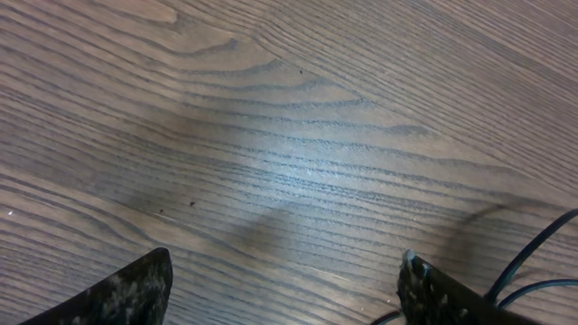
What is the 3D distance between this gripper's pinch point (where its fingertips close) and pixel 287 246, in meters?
0.095

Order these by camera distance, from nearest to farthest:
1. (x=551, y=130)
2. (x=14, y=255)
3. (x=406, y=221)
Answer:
(x=14, y=255) < (x=406, y=221) < (x=551, y=130)

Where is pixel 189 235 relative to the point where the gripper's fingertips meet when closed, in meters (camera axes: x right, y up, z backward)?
(-0.060, -0.010, -0.081)

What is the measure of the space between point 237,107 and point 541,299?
0.885 ft

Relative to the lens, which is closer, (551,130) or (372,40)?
(372,40)

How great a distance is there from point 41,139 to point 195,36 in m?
0.107

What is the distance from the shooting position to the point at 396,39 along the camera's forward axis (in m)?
0.213

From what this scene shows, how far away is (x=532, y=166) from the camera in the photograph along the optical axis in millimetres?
230

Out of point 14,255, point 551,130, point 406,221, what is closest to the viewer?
point 14,255

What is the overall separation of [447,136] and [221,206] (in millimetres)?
169

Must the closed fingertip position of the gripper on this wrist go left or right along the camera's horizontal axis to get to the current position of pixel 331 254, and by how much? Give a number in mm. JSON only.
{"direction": "right", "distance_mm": 29}

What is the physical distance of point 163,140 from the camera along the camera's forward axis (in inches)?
6.98

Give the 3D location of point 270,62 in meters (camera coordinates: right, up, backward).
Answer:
(-0.013, 0.066, -0.194)

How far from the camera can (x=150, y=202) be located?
6.83 inches

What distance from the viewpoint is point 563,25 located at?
246mm

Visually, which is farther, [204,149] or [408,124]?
[408,124]

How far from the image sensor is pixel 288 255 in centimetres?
18.8

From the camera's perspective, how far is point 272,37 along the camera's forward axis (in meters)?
0.195

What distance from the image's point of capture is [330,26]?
204 millimetres

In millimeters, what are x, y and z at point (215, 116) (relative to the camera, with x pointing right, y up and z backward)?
(-47, 30, -184)

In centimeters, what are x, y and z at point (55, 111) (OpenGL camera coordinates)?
(-13.5, 3.0, -16.7)

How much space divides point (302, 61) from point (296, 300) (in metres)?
0.157

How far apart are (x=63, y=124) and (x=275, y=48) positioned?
0.135 metres

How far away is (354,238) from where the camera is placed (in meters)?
0.197

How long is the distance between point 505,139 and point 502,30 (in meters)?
0.089

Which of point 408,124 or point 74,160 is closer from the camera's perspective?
point 74,160

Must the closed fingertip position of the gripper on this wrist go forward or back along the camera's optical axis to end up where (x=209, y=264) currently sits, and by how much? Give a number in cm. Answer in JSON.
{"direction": "forward", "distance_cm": 8.3}
